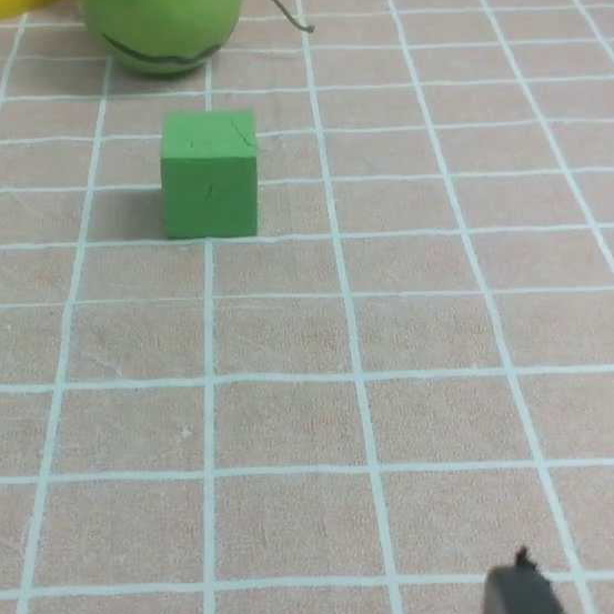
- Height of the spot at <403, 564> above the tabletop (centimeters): 0.0
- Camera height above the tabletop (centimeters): 21.8
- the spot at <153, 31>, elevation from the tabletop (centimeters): 3.0
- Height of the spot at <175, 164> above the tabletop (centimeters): 3.1
